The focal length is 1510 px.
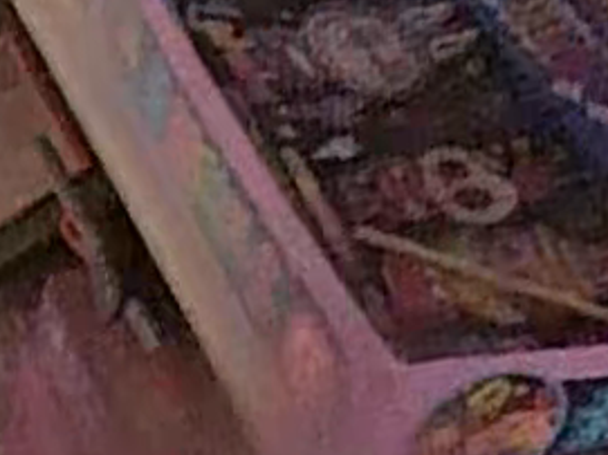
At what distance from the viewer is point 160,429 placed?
76.4 cm

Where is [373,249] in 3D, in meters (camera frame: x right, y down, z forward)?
(0.024, 0.008, 0.531)

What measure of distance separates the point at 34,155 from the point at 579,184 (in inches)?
17.59

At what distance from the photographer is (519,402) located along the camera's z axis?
460mm

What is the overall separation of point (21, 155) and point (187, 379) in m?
0.268

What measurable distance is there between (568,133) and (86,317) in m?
0.298

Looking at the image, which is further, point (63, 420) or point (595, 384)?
point (63, 420)

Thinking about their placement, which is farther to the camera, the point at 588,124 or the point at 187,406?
the point at 187,406

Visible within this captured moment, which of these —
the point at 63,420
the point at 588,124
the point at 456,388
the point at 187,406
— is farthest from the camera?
the point at 63,420

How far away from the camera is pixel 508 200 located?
568 millimetres

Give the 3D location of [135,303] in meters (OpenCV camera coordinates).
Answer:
(-0.084, 0.038, 0.753)

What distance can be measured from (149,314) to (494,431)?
0.315m

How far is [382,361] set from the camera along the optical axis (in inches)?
17.81

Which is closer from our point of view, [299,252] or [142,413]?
[299,252]

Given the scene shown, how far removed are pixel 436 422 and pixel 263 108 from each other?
0.169 meters

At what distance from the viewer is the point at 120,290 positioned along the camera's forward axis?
75.8 centimetres

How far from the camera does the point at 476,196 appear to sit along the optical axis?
0.567 meters

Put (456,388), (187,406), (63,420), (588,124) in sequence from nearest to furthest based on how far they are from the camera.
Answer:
(456,388) → (588,124) → (187,406) → (63,420)

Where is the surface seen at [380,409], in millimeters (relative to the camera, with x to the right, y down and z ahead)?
(22, 54, 460)

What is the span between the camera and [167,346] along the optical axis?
0.748 metres

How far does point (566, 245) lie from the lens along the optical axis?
0.557 m

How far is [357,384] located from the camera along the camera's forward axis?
462 mm

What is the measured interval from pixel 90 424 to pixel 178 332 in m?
0.099
